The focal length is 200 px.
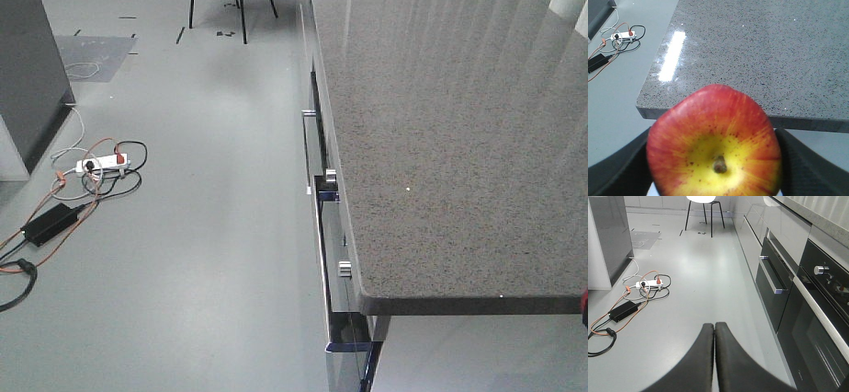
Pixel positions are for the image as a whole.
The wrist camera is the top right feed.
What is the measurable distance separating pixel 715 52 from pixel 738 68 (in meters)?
0.067

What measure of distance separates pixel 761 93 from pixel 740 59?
0.095 meters

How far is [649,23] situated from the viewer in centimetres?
203.5

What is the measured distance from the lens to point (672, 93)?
359 mm

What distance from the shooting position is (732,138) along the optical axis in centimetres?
9.3

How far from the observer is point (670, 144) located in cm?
9.0

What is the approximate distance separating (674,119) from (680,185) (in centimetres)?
2.8

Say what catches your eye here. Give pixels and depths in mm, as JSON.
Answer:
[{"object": "apple", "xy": [714, 142], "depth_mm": 93}]

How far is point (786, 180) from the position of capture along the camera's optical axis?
9.3cm

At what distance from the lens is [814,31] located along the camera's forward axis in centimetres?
45.8

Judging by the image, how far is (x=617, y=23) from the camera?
2.061m

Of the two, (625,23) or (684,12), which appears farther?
(625,23)

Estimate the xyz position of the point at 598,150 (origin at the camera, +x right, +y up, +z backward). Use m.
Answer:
(-0.711, -0.351, -1.214)

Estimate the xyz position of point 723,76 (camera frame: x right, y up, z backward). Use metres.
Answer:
(0.011, 0.028, -0.380)

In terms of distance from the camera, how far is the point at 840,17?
49.0 cm

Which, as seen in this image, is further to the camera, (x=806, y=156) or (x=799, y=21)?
(x=799, y=21)

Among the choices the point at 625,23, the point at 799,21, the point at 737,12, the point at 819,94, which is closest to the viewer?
the point at 819,94

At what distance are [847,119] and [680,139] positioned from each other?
0.314 m
